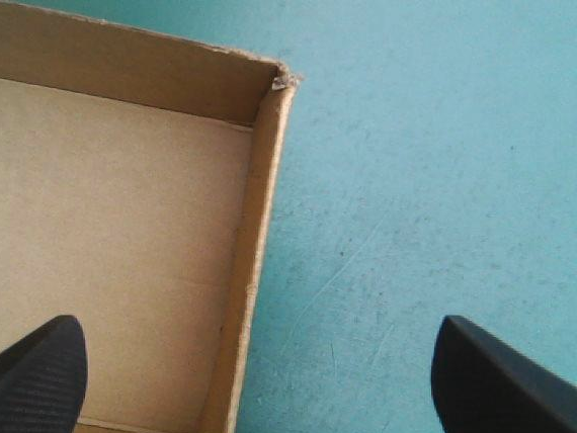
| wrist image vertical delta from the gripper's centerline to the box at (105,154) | up: 0.9 centimeters |
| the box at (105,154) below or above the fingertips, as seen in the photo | above |
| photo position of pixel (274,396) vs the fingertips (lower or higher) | lower |
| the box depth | 27.9 centimeters |
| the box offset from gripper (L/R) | left: 8.3 centimeters |
